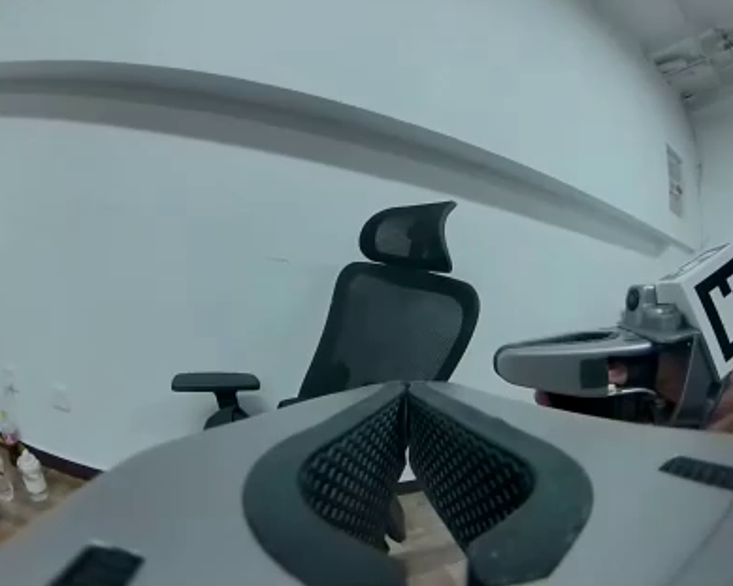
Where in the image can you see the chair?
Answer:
[402, 304]
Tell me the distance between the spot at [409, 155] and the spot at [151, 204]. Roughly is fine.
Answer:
87 cm
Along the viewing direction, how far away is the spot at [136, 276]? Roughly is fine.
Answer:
77 cm
